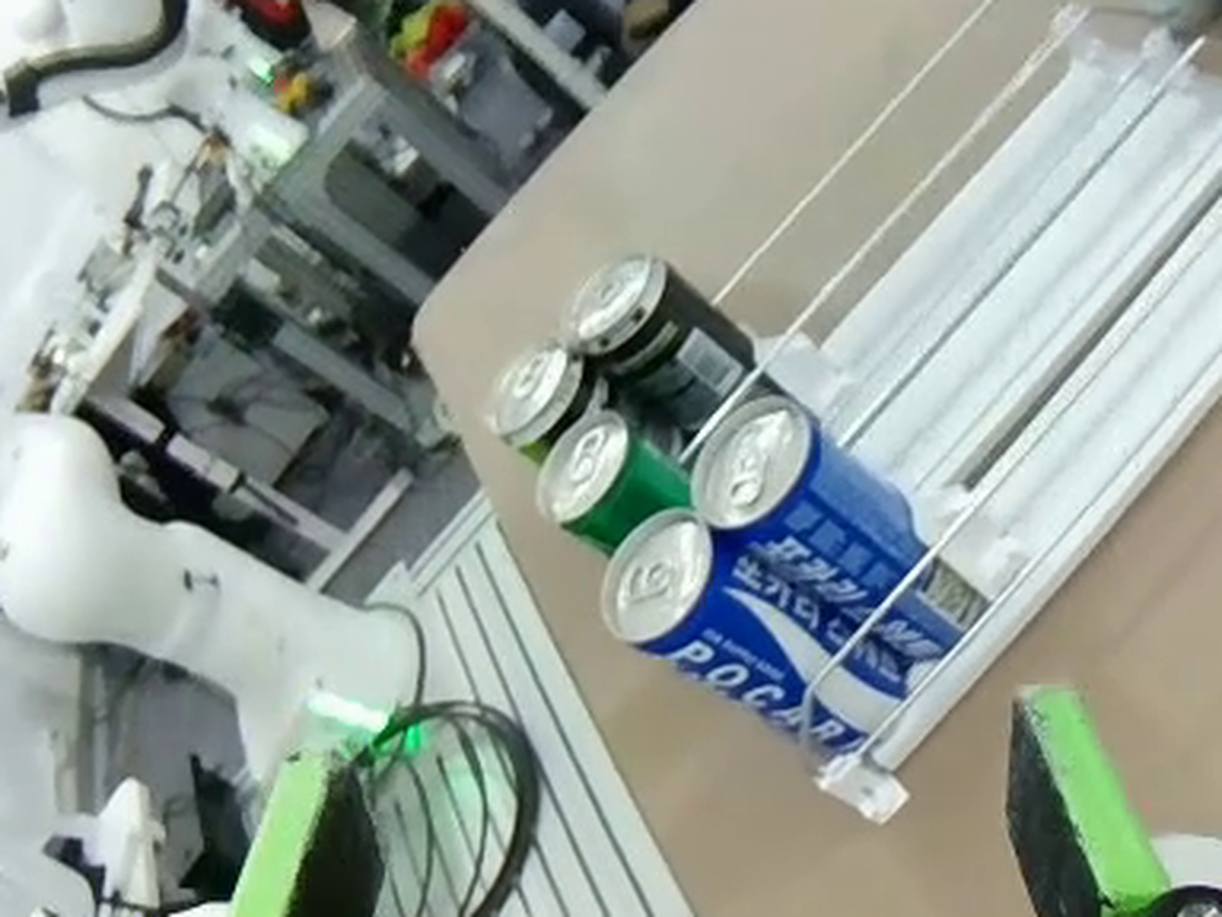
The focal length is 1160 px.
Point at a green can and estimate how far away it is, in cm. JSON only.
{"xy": [603, 482], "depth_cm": 45.6}
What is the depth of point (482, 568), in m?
1.02
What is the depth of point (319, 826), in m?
0.12
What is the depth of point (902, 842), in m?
0.45
